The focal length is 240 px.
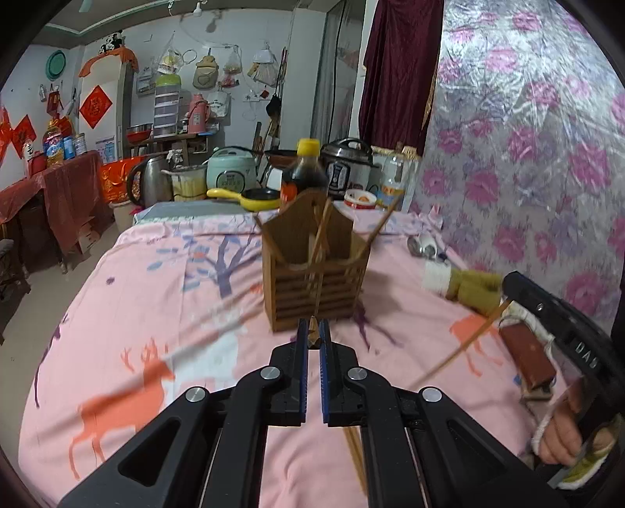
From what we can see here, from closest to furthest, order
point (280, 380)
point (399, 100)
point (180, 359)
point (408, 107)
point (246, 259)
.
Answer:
point (280, 380), point (180, 359), point (246, 259), point (408, 107), point (399, 100)

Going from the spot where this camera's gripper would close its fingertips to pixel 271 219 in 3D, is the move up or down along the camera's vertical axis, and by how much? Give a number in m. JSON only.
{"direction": "up", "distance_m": 0.100}

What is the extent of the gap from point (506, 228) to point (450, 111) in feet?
1.353

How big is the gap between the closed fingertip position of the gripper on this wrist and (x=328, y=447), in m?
0.189

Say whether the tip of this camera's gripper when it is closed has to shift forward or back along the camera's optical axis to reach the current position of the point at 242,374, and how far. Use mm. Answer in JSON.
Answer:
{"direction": "forward", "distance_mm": 152}

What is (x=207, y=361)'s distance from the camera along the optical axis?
290 millimetres

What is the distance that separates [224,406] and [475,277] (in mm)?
509

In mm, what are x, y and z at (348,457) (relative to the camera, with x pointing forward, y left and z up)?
(203, -39, -213)

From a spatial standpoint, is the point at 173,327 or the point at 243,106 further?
the point at 243,106

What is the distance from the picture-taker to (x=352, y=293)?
0.377 meters

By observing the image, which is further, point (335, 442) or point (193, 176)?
point (193, 176)

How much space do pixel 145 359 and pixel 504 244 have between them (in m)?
0.812

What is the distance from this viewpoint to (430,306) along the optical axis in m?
0.430

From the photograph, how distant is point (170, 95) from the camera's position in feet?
4.536

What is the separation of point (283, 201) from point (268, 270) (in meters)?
0.113

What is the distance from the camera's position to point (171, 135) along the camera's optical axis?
156.7cm

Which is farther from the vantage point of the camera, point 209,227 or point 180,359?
point 209,227

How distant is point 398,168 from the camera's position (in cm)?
85.4

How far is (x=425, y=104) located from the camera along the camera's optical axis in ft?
2.078

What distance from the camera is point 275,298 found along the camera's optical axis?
324mm

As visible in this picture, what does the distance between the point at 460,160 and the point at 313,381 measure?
0.732 metres

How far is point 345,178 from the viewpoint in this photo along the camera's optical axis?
3.196 feet

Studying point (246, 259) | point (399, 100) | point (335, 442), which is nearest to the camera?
point (335, 442)

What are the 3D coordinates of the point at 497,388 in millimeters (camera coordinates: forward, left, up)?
(269, -301, -200)

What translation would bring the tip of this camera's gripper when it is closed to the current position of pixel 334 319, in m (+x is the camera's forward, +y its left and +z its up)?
(0.258, -0.035, -0.052)

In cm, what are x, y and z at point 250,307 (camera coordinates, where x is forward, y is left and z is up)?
(39.0, 10.7, -7.0)

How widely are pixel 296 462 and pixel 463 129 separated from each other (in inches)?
34.07
